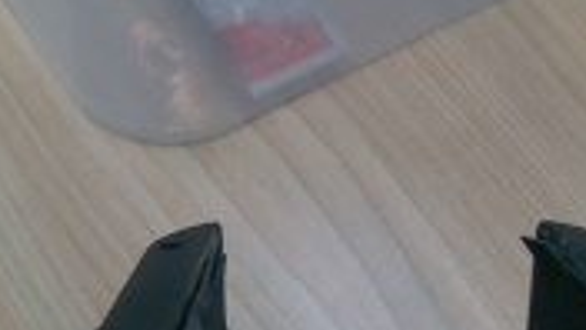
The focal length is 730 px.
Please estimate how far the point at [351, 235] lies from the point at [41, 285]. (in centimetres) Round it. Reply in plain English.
The 3D distance between the point at [351, 235] and the point at [41, 285] comes to 8 cm.
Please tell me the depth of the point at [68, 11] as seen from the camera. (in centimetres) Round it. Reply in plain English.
The photo places the point at [68, 11] at a depth of 20 cm.
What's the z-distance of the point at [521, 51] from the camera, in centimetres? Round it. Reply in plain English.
The point at [521, 51] is at a depth of 24 cm.
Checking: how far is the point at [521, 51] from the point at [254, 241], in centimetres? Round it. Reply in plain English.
The distance from the point at [521, 51] to the point at [254, 241] is 11 cm.
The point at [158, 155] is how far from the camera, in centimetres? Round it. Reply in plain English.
The point at [158, 155] sits 18 cm from the camera.
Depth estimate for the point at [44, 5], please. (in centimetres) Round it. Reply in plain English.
The range from the camera to the point at [44, 5] is 20 cm.
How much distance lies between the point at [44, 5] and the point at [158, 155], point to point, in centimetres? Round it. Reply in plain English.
The point at [44, 5] and the point at [158, 155] sit about 5 cm from each other.
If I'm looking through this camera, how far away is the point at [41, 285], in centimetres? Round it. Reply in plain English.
Along the camera's viewing axis, the point at [41, 285] is 16 cm out.
